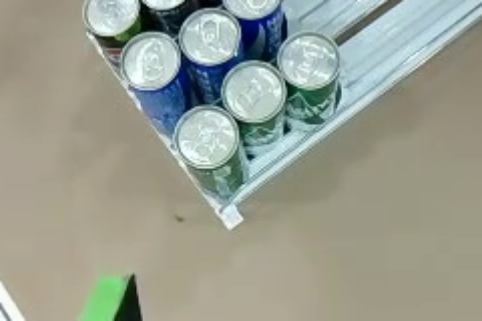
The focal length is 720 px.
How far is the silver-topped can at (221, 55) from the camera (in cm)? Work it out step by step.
Physical span ~ 4.4 cm
Endpoints: (186, 57), (240, 54)
Span in the image = sqrt((240 - 186)**2 + (57 - 54)**2) = 54 px
Distance = focal length * physical span / span in the image = 720 * 4.4 / 54 = 58.7 cm
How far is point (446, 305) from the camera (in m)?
0.664
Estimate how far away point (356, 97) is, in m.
0.721
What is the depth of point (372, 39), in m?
0.741
